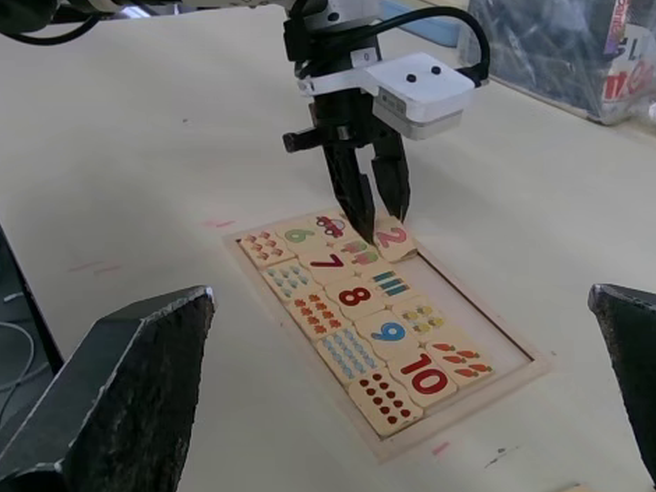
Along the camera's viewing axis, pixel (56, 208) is 41.5 centimetres out.
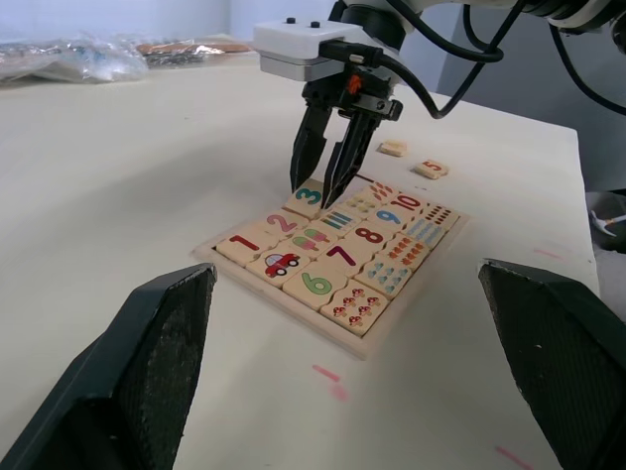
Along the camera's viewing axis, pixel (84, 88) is 47.7 centimetres out.
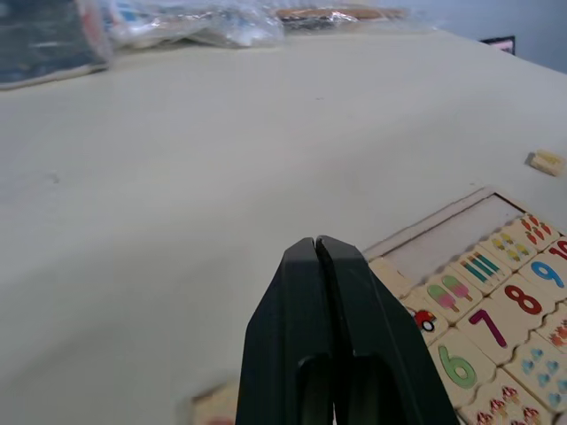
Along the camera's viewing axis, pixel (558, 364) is 17.8 centimetres out.
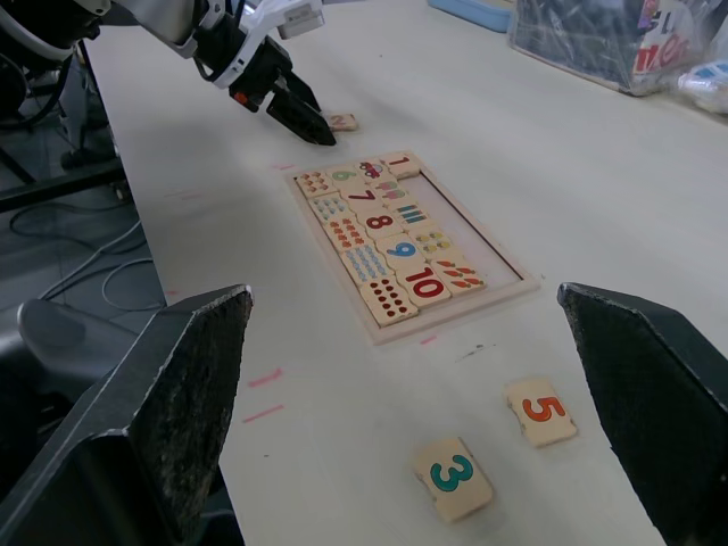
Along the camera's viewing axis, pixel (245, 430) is 23.1 centimetres out.
